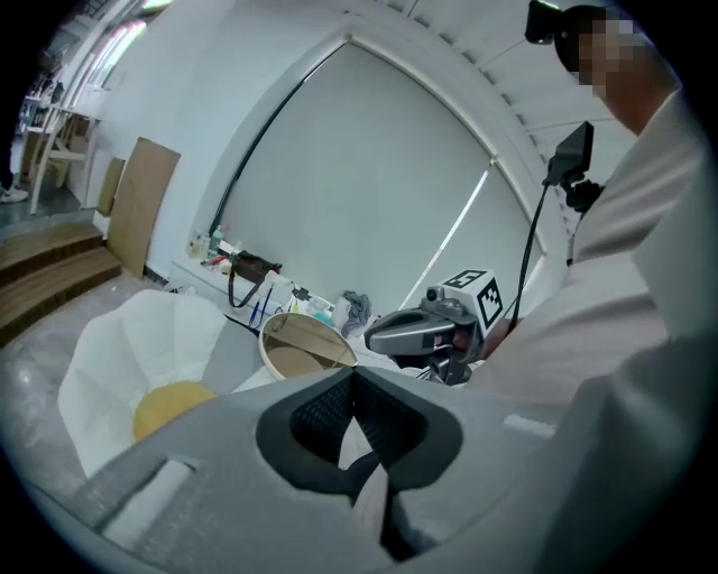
Question: Range to the surface at (352, 276)?
A) 1.42 m B) 0.73 m C) 2.73 m
Answer: A

Question: Estimate the distance between the camera and the surface at (476, 185).
A) 1.32 m B) 2.03 m C) 3.12 m
Answer: A

Question: How far back from the lens is the surface at (371, 299)?
A) 1.51 m B) 0.90 m
Answer: A

Question: Work out how far the surface at (296, 268) is from the camera's viewpoint.
A) 5.29 m B) 1.32 m C) 10.61 m D) 2.64 m
Answer: B

Question: i need the depth for the surface at (401, 257)
A) 2.64 m B) 1.43 m
Answer: B

